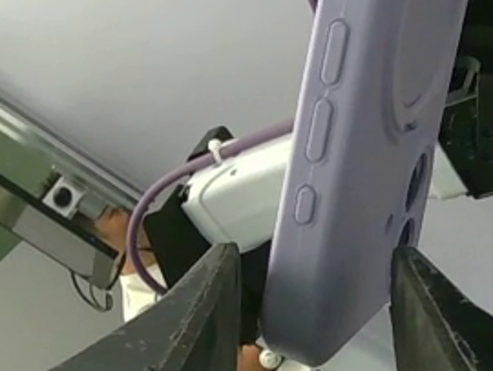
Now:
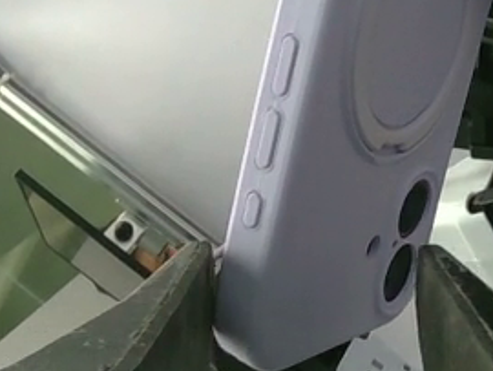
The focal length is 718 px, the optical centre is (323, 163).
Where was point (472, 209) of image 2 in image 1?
hidden
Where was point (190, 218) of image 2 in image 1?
[128, 179]
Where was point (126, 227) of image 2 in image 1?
[65, 192]
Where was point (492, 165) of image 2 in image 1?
hidden
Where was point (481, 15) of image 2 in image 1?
moved
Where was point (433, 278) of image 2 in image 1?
on the gripper
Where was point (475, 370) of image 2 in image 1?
on the gripper
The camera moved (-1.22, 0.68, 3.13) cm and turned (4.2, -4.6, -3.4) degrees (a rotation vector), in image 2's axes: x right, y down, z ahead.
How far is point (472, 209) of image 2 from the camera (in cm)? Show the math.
In image 1: hidden, so can't triangulate
Estimated depth ≈ 33.2 cm
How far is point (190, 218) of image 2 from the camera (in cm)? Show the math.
In image 1: (128, 179)
Lens distortion: small
Without the rotation = (128, 179) rotated by (-4.2, 4.6, 3.4) degrees = (186, 221)
Disparity in x = 186 − 190 = -4 px, too small to triangulate
Estimated depth ≈ 88.9 cm
